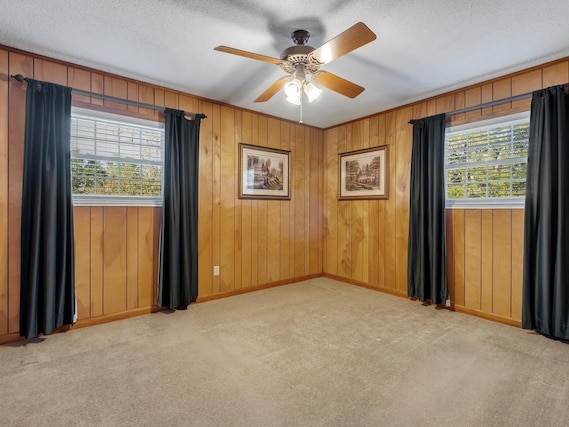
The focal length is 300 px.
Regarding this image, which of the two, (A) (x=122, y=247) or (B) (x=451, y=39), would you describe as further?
(A) (x=122, y=247)

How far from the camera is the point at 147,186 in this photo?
3429 millimetres

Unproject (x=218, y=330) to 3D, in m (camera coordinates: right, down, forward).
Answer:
(-0.63, 1.12, 2.90)

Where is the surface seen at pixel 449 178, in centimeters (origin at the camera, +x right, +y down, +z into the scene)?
(195, -41, 346)

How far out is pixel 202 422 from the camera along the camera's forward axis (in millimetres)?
1661

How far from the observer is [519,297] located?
289 cm

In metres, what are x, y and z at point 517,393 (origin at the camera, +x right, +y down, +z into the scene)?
(1.49, 1.15, 1.85)

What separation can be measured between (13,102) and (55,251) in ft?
4.41

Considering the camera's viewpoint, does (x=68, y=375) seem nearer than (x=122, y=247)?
Yes

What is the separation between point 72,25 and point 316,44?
187cm

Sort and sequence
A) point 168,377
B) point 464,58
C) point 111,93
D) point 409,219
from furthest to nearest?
point 409,219
point 111,93
point 464,58
point 168,377

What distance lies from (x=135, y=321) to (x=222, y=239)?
1348 millimetres

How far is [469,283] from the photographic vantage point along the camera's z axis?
3.27 m

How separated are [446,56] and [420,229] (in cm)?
186

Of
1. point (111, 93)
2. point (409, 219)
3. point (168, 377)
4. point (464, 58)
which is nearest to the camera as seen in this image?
point (168, 377)

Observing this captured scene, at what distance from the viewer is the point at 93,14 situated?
7.19 ft

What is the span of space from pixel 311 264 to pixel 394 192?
1.80 meters

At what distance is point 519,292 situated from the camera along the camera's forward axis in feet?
9.51

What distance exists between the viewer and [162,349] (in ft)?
8.30

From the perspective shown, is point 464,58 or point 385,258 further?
point 385,258

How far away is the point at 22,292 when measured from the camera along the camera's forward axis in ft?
8.81

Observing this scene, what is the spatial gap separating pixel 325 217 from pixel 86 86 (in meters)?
3.62

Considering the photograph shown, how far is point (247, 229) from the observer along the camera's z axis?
423 centimetres
